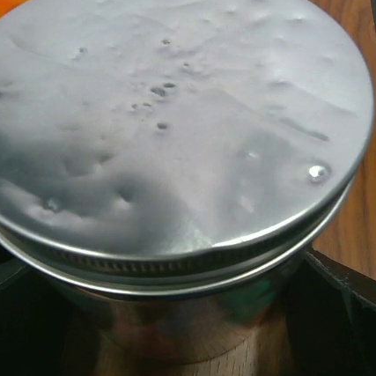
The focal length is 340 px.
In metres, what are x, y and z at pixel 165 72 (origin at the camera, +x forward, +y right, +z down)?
(0.068, -0.004, -0.023)

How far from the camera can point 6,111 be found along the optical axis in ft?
0.205

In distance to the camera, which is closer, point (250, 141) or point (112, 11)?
point (250, 141)

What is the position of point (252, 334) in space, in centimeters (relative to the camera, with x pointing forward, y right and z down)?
(13.1, 2.5, 5.7)

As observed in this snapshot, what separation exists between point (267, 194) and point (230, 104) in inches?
0.79

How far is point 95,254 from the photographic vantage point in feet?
0.159

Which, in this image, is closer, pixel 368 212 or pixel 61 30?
pixel 61 30

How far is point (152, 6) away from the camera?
8.1 centimetres

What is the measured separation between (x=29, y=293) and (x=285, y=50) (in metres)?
0.080

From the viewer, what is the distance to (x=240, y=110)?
62mm

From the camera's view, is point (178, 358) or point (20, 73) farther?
point (178, 358)

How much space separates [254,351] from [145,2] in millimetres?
121

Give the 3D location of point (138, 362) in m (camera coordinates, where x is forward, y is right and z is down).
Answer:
(0.129, -0.018, 0.065)

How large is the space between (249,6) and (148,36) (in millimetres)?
26

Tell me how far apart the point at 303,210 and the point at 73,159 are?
3.7 centimetres

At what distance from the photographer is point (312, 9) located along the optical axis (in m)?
0.079

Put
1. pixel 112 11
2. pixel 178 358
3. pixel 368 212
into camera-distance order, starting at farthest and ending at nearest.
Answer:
pixel 368 212 > pixel 178 358 > pixel 112 11

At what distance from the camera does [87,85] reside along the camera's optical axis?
6.6 centimetres

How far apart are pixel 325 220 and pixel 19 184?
5.2cm

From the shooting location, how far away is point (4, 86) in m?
0.066

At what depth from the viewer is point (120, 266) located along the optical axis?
5.0cm

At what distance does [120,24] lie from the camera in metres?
0.077

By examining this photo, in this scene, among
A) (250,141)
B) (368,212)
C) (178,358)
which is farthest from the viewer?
(368,212)
